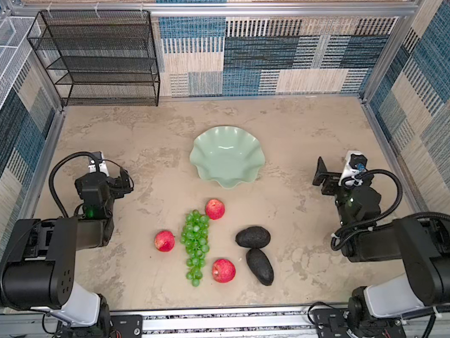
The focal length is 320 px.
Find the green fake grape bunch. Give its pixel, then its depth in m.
(195, 235), 0.851 m
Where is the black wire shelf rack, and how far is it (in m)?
(92, 58), 1.129 m
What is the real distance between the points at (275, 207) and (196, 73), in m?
0.55
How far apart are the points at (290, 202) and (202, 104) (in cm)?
48.5
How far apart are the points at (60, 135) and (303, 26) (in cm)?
91.0
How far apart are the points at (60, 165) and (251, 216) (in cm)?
53.2
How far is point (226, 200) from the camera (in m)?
0.95
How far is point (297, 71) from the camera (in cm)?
119.2
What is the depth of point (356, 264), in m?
0.85
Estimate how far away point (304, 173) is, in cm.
102.4
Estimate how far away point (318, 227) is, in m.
0.91
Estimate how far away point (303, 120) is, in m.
1.18
